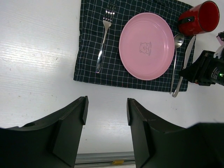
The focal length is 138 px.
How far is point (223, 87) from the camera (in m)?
0.593
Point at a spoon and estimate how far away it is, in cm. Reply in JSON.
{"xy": [176, 52], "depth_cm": 46.9}
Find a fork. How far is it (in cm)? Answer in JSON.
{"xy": [107, 24], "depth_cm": 38.2}
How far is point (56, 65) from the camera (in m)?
0.359
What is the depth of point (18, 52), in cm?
32.8
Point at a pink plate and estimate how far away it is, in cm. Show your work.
Location: (146, 45)
Opposite edges: (146, 12), (146, 79)
Size in pixels = 79 - 12 = 67 px
Actual size ~ 19.8 cm
Depth = focal length * actual size / size in pixels = 138 * 19.8 / 67 = 40.8 cm
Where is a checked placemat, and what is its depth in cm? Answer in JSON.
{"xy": [87, 42], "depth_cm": 36.9}
